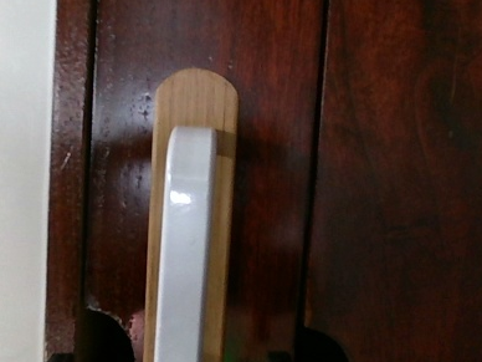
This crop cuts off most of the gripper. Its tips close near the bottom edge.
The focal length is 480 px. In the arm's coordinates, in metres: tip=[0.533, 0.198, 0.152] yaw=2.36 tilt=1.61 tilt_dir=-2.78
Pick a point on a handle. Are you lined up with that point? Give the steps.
Handle: at (184, 261)
Going straight down, the gripper lands at: (208, 351)
Gap right in the picture: about 0.026 m, ignoring height (the point only appears left of the landing spot because of the viewpoint)
Gap up in the picture: about -0.029 m, ignoring height (the point only appears above the landing spot because of the viewpoint)
Picture right, in the arm's axes = (cos(yaw), sin(yaw)) = (cos(2.36), sin(2.36)) = (-0.710, 0.704)
Picture up, in the arm's axes = (-sin(yaw), cos(yaw)) = (-0.704, -0.710)
Move = gap right * picture right + gap up * picture up = 0.026 * (-0.710, 0.704) + (-0.029) * (-0.704, -0.710) = (0.002, 0.039) m
New position = tip + move = (0.533, 0.198) + (0.002, 0.039) = (0.535, 0.237) m
Length of the move = sqrt(0.002^2 + 0.039^2) = 0.039 m
Lined up (within 0.02 m)? 0.039 >= 0.02, so no
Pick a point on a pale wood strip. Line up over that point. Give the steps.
Pale wood strip: at (196, 98)
Going straight down, the gripper lands at: (208, 351)
Gap right in the picture: about 0.083 m, ignoring height (the point only appears left of the landing spot because of the viewpoint)
Gap up in the picture: about -0.022 m, ignoring height (the point only appears above the landing spot because of the viewpoint)
Picture right, in the arm's axes = (cos(yaw), sin(yaw)) = (cos(2.36), sin(2.36)) = (-0.710, 0.704)
Picture up, in the arm's axes = (-sin(yaw), cos(yaw)) = (-0.704, -0.710)
Move = gap right * picture right + gap up * picture up = 0.083 * (-0.710, 0.704) + (-0.022) * (-0.704, -0.710) = (-0.043, 0.074) m
New position = tip + move = (0.533, 0.198) + (-0.043, 0.074) = (0.490, 0.272) m
Length of the move = sqrt((-0.043)^2 + 0.074^2) = 0.086 m
Already lined up (within 0.02 m)? 0.086 >= 0.02, so no
